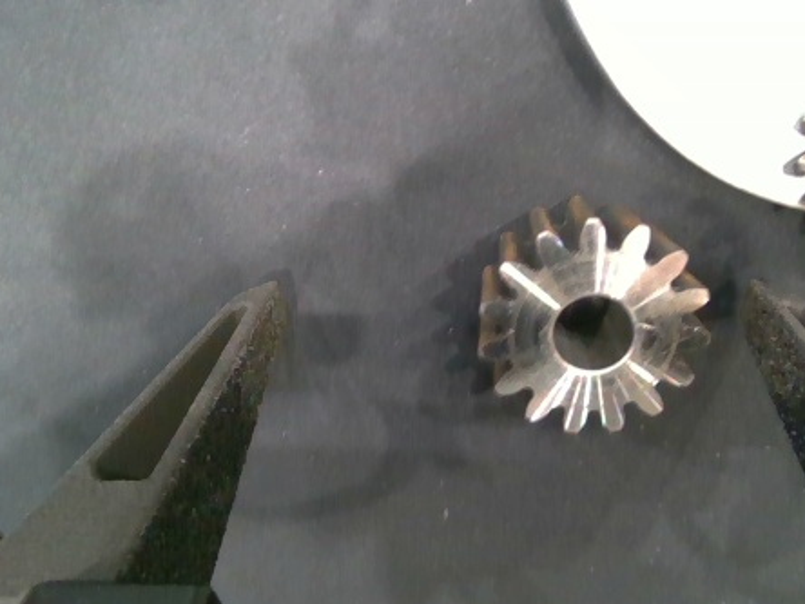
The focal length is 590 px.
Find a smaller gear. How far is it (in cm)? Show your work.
Pixel: (552, 329)
Edge pixels: (480, 311), (698, 321)
Span in pixels = √((698 - 480)² + (321 - 311)²) = 218 px
Actual span ≈ 4.0 cm
Depth = focal length × actual span / span in pixels = 590 × 4.0 / 218 = 10.8 cm
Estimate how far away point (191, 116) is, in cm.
12.1
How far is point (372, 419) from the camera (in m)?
0.145
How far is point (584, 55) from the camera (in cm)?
11.3
